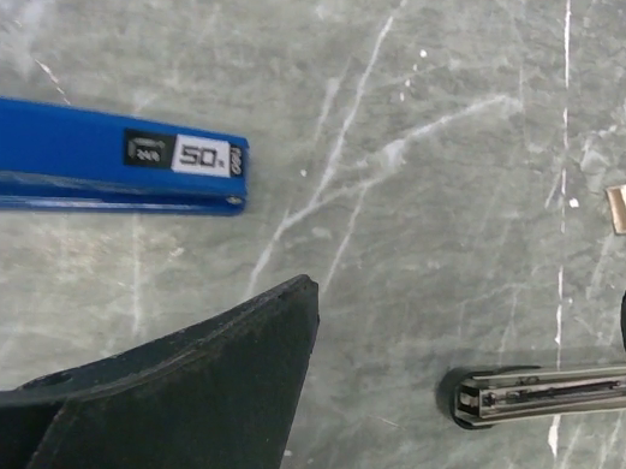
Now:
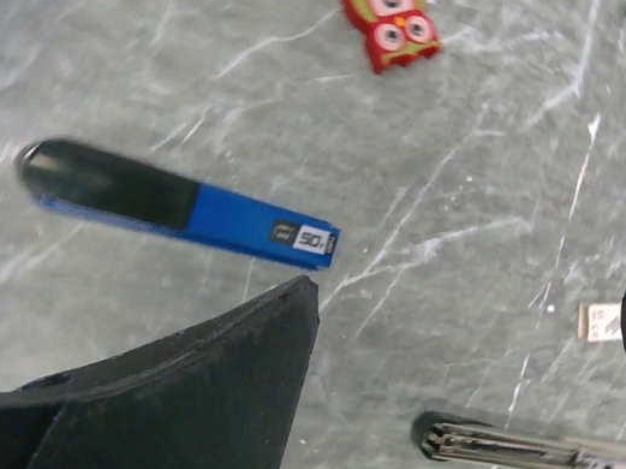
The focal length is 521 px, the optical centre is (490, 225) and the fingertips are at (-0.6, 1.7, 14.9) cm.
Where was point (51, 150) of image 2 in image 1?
out of view
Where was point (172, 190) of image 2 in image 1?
out of view
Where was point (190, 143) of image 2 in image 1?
out of view
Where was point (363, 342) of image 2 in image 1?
[336, 298]
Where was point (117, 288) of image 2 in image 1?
out of view
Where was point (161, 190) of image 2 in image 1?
out of view
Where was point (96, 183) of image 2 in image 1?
out of view
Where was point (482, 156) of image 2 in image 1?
[432, 22]
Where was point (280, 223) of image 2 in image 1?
[139, 137]
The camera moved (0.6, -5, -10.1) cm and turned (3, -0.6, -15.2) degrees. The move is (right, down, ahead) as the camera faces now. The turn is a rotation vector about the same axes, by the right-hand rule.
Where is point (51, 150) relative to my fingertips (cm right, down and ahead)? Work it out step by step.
Same point in image 1: out of view, so can't triangulate
Estimated depth ≈ 22.0 cm
Right of the camera ≈ -18.8 cm
Down from the camera ≈ -3.2 cm
From the fingertips = (right, down, depth) − fingertips = (-18.8, -3.2, 22.0) − (-0.6, 1.7, 14.9) = (-18.2, -4.9, 7.1) cm
Would the fingertips close on that exact spot? no
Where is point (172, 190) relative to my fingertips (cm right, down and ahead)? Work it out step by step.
Same point in image 1: out of view, so can't triangulate
Estimated depth ≈ 24.3 cm
Right of the camera ≈ -15.0 cm
Down from the camera ≈ -1.7 cm
From the fingertips = (right, down, depth) − fingertips = (-15.0, -1.7, 24.3) − (-0.6, 1.7, 14.9) = (-14.4, -3.4, 9.4) cm
Would the fingertips close on that exact spot? no
